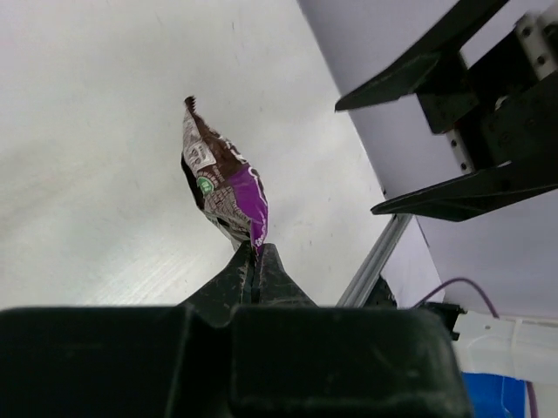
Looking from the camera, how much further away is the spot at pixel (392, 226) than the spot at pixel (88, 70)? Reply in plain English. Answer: From the camera, the spot at pixel (392, 226) is more distant than the spot at pixel (88, 70) by 35.5 centimetres.
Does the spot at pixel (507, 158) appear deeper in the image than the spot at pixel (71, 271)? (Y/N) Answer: N
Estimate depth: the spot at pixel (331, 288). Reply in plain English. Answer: By my estimate, the spot at pixel (331, 288) is 51.0 centimetres from the camera.
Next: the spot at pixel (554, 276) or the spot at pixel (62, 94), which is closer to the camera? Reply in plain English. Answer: The spot at pixel (554, 276) and the spot at pixel (62, 94) differ in depth, and the closer of them is the spot at pixel (62, 94).
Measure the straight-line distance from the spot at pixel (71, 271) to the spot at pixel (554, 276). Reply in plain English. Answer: Measured in 3D, the distance from the spot at pixel (71, 271) to the spot at pixel (554, 276) is 77.5 centimetres.
